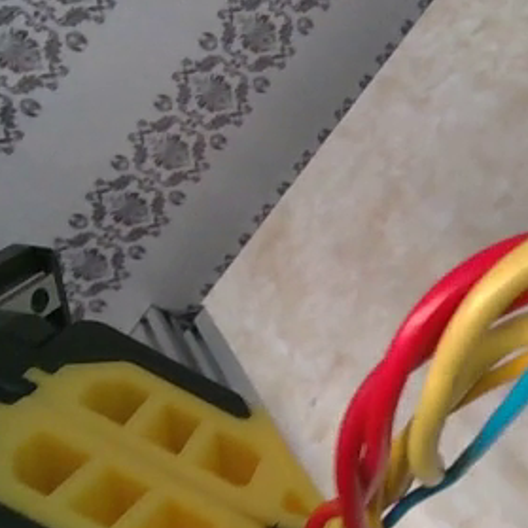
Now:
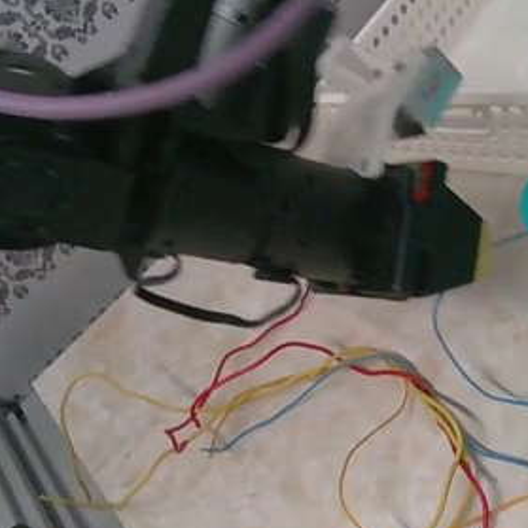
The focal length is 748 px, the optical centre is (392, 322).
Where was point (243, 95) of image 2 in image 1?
moved
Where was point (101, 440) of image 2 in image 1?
[281, 378]
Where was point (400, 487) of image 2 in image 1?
out of view
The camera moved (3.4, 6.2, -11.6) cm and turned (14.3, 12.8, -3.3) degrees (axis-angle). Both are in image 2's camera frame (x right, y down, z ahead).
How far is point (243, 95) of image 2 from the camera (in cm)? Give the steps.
Same point in image 1: it moved, so can't triangulate
Estimated depth: about 27.7 cm
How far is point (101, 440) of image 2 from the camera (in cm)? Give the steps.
Same point in image 1: (281, 378)
Lens distortion: small
Corrected for the turn = (281, 378) rotated by (-14.3, -12.8, 3.3) degrees = (80, 572)
Shift in y = 572 - 440 = 132 px
Pixels from centre = 572 - 322 = 250 px
Depth = (focal length * move down - pixels from centre * move ahead) / shift = (748 * 6.2 - 250 * (-11.6)) / 132 = (4637.6 - (-2900)) / 132 = 7537.6 / 132 = 57.1 cm
